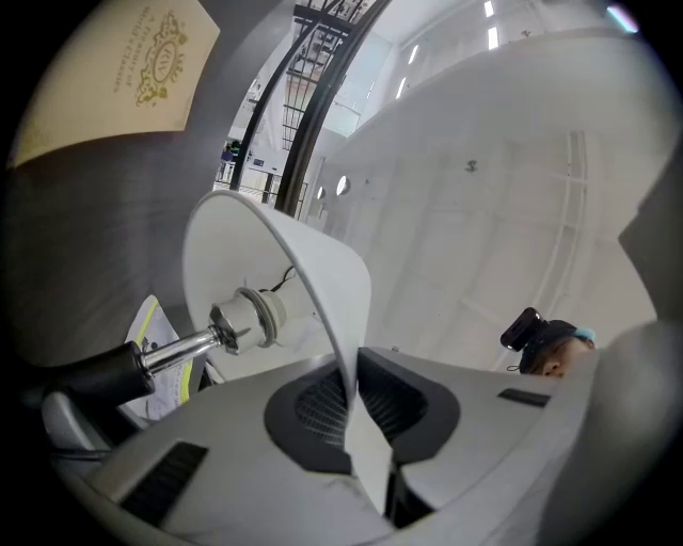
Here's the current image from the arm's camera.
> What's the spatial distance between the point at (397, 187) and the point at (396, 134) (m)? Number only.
1.25
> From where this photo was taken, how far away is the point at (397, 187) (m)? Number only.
2.97
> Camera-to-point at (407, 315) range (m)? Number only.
2.85
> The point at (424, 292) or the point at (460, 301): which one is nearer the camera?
point at (460, 301)
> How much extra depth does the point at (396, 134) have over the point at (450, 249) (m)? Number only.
0.58
